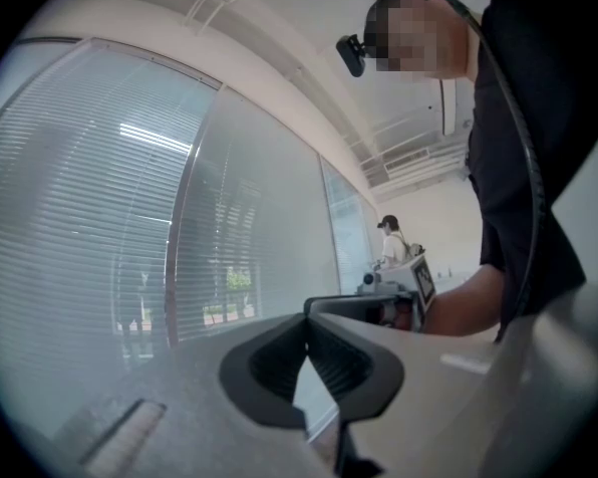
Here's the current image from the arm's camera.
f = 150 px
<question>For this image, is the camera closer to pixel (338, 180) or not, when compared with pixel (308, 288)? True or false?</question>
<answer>False</answer>
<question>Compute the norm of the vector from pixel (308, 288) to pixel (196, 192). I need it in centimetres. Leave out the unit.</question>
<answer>68.1</answer>
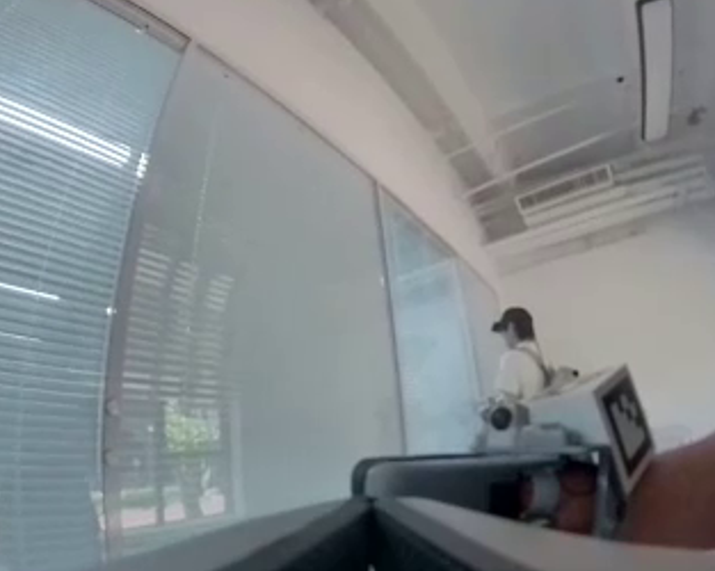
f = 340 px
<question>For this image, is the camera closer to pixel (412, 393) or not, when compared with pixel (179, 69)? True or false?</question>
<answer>False</answer>
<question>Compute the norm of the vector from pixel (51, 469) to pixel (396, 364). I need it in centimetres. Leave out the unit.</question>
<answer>107.5</answer>
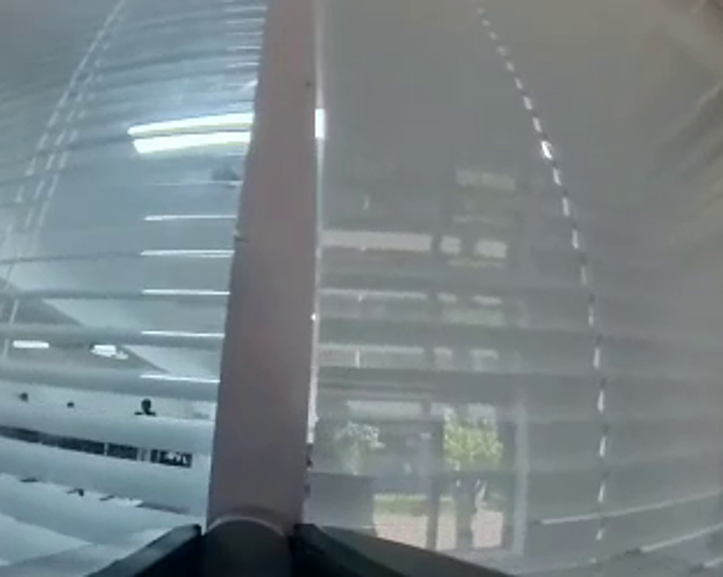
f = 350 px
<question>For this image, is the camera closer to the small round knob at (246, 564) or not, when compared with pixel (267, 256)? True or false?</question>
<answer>True</answer>
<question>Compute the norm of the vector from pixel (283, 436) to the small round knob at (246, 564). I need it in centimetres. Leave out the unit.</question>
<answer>4.1</answer>
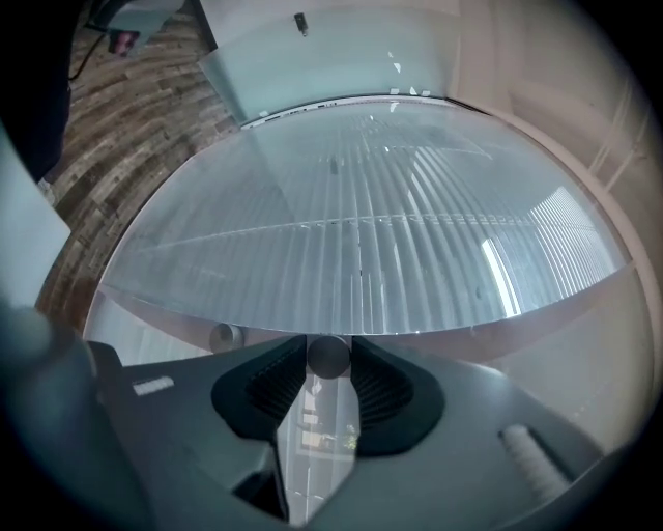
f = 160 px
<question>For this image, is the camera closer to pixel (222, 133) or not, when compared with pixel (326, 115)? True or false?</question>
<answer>False</answer>
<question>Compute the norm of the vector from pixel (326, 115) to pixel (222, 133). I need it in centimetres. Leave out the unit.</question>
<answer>128.2</answer>
